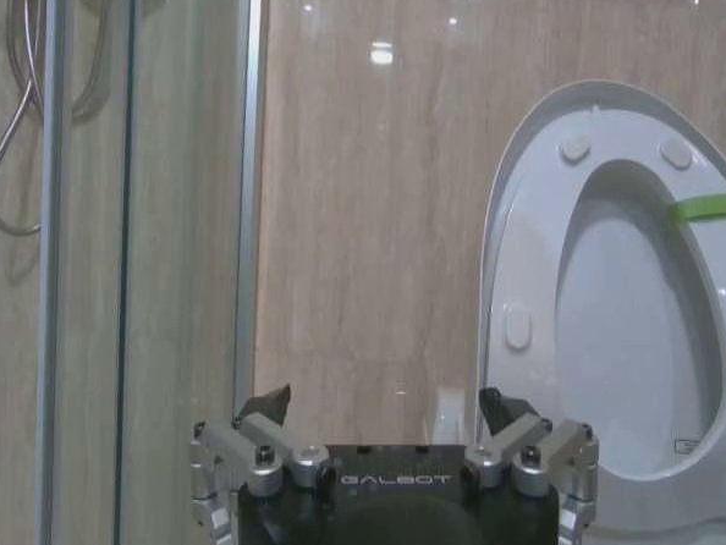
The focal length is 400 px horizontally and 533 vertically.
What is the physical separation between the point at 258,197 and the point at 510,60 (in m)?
0.576

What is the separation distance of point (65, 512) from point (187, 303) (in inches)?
10.92

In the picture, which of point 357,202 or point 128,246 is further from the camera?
point 357,202

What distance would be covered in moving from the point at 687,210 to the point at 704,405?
195mm

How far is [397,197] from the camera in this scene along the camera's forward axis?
0.840 meters

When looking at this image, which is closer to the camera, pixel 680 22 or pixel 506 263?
pixel 506 263

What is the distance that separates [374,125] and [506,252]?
0.427 m

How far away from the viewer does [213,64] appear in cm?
70.3

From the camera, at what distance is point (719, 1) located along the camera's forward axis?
81.9 cm

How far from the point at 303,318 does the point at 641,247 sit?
60.1cm

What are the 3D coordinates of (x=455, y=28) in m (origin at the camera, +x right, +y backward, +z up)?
(0.195, -0.841, 0.390)

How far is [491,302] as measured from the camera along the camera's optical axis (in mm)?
494

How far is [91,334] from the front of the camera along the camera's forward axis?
1.383 feet

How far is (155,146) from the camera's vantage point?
0.514 meters

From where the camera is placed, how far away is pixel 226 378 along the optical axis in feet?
2.574

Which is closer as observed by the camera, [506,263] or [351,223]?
[506,263]

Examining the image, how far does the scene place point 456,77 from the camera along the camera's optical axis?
2.757ft

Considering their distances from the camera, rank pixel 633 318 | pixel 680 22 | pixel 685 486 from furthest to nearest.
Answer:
pixel 680 22
pixel 633 318
pixel 685 486

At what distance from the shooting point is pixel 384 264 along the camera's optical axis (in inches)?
32.94

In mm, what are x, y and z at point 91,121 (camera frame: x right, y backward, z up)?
(-290, -425, 120)

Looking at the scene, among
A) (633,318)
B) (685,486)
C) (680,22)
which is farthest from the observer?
(680,22)

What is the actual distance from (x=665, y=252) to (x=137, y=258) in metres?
0.705

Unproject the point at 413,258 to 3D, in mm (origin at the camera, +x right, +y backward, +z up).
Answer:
(105, -836, 23)
